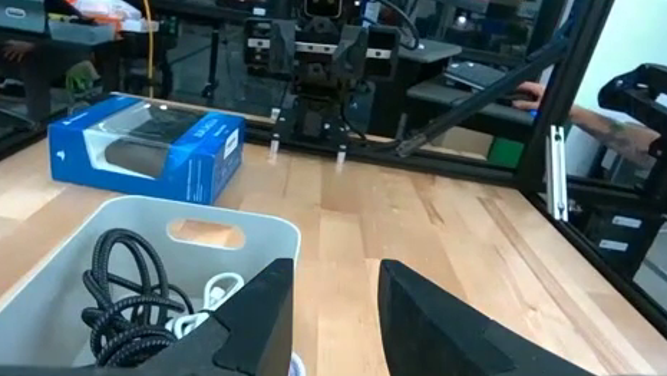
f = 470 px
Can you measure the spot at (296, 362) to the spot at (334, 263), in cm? approximately 22.1 centimetres
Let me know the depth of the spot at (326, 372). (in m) approximately 0.324 metres
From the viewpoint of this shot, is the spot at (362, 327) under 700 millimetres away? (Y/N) Y
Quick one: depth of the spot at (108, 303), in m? approximately 0.237 metres
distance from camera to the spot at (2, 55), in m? approximately 2.229 metres
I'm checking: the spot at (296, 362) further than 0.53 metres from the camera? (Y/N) N
